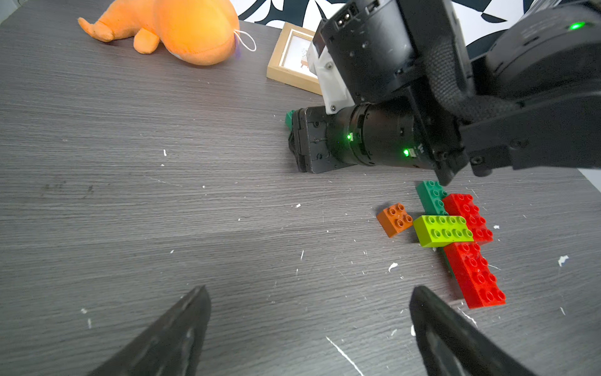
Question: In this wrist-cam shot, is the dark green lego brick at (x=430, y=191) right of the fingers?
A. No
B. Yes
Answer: B

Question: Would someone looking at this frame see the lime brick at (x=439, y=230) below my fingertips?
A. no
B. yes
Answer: A

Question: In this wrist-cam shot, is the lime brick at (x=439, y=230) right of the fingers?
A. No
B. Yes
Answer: B

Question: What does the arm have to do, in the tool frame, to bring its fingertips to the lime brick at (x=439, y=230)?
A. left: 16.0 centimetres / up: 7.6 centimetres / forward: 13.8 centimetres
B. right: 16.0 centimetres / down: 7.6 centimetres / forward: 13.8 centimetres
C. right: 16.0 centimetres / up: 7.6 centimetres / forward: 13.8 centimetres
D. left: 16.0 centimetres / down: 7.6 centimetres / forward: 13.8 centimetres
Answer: B

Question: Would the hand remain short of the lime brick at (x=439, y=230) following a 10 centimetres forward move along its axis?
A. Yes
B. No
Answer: A

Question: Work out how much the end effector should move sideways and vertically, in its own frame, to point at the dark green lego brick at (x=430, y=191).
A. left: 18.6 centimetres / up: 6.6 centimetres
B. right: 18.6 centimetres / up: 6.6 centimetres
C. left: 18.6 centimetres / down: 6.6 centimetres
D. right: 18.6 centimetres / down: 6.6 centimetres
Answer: D

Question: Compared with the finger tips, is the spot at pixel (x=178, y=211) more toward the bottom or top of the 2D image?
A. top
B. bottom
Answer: A

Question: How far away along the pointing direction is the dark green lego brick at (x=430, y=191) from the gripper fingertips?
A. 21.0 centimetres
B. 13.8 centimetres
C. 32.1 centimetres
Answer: A

